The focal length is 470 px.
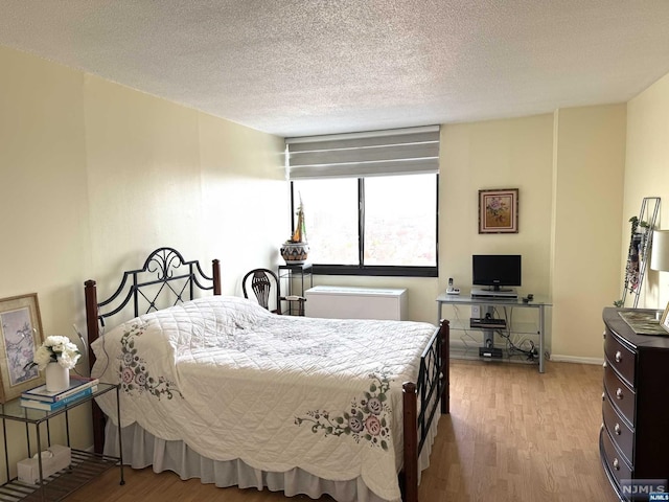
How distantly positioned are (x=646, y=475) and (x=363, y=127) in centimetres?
404

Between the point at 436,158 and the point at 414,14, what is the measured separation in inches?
122

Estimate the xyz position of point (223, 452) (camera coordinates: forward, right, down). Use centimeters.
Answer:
(270, -64, 116)

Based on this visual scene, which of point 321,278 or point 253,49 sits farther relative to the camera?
point 321,278

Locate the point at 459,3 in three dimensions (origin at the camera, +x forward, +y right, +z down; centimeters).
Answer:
(217, 58, -114)

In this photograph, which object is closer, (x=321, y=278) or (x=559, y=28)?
(x=559, y=28)

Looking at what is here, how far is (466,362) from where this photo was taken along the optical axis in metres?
4.95

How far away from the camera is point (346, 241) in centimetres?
586

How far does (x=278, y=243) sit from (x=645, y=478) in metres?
4.33

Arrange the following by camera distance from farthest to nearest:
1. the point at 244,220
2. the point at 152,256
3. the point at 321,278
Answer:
the point at 321,278 → the point at 244,220 → the point at 152,256

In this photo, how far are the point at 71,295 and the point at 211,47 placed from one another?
1774 millimetres

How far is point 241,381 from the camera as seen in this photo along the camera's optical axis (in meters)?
2.70

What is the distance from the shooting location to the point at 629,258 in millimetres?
3869

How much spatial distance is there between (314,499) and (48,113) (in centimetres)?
275

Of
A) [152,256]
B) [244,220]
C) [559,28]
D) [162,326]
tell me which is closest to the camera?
[559,28]

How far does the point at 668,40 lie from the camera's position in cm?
272

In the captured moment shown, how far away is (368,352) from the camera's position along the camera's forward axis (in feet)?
9.86

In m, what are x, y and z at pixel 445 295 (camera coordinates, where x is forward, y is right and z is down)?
(5.02, 1.19, 0.48)

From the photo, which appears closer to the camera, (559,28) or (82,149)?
(559,28)

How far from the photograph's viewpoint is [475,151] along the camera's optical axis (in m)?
5.15

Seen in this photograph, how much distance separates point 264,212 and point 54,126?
2745mm

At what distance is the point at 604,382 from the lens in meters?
2.88

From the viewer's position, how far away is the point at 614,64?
316 cm
